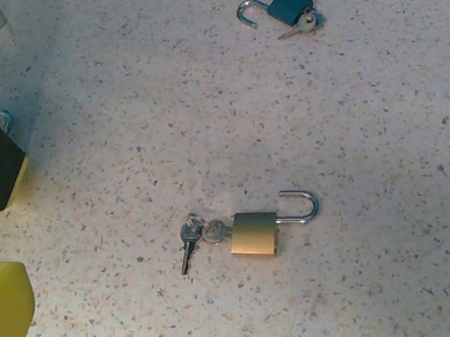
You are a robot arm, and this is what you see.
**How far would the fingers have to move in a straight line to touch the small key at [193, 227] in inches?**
approx. 7.0 inches

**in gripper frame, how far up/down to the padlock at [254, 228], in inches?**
down: 3.7 inches

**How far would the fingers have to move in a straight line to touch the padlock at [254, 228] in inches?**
approx. 6.3 inches

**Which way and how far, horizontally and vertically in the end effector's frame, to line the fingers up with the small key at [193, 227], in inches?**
left: 1.4 inches / down: 4.1 inches

